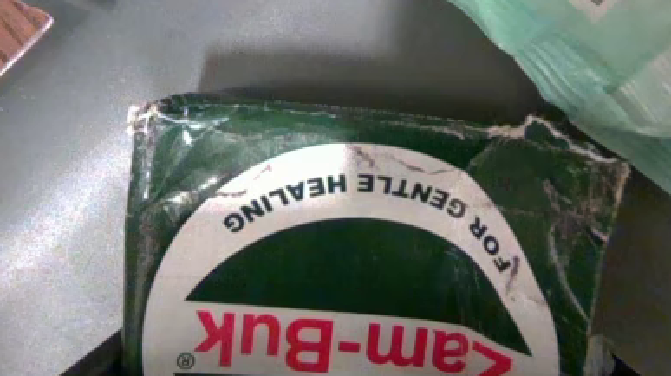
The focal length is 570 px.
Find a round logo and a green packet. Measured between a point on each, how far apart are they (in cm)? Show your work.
Round logo: pixel (351, 337), depth ~ 7.3 cm
Green packet: pixel (366, 245), depth ~ 7.3 cm
Offset in the image plane ~ 1.2 cm
Depth offset = 7.3 - 7.3 = 0.0 cm
Distance = sqrt(offset in the image plane**2 + depth offset**2) = sqrt(1.2**2 + 0.0**2) = 1.2 cm
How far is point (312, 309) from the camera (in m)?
0.073
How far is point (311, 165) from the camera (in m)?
0.072
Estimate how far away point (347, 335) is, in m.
0.073
